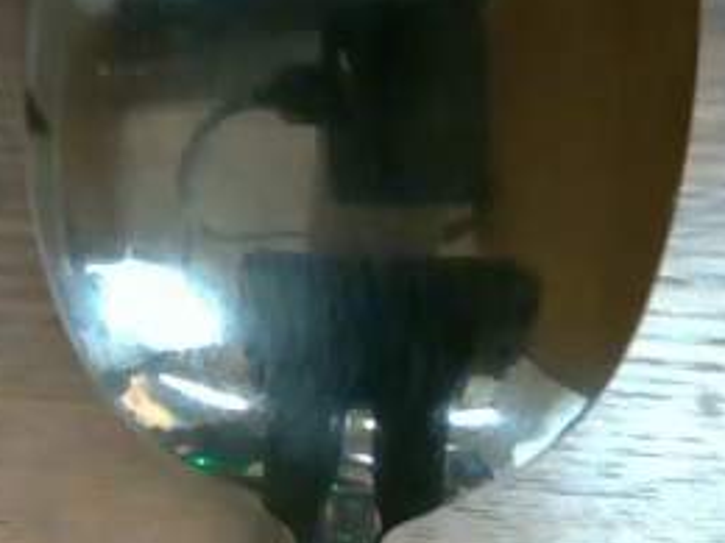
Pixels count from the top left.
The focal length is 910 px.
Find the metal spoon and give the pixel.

x=355, y=143

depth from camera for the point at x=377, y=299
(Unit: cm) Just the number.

6.9

